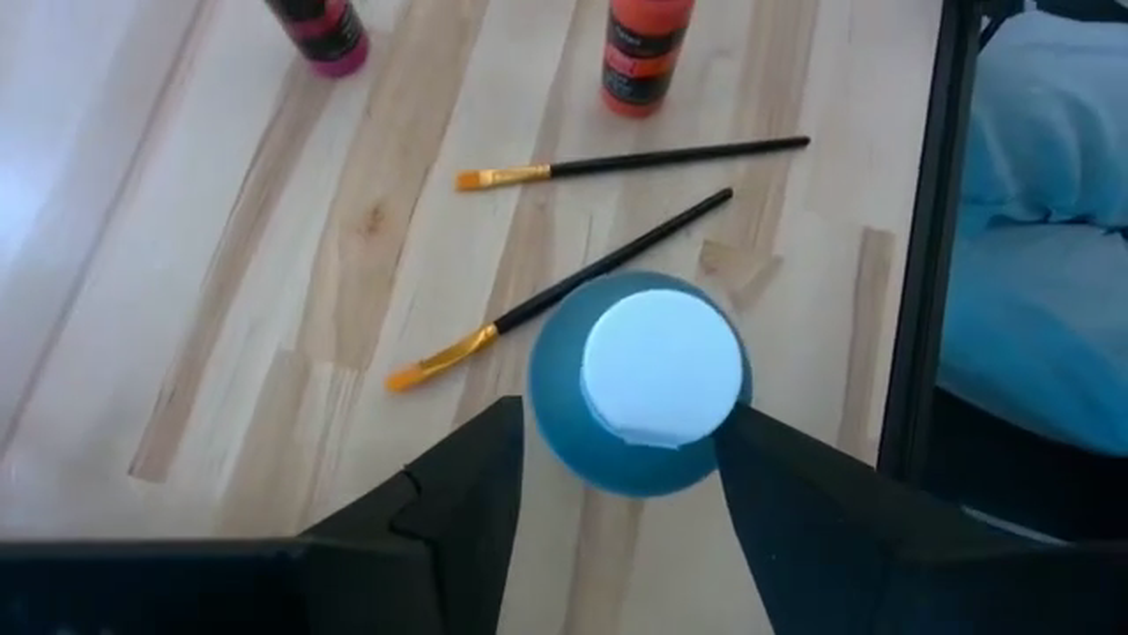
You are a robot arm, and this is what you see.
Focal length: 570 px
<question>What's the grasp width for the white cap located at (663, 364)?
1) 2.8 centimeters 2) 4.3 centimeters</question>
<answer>1)</answer>
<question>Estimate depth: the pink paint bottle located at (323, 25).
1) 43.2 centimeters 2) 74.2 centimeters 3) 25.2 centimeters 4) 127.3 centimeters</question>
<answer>3)</answer>
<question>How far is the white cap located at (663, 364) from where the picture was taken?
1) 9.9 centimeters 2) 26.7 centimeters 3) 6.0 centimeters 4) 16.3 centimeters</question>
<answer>1)</answer>
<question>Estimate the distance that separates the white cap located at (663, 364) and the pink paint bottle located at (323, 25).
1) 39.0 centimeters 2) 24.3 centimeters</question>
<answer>2)</answer>
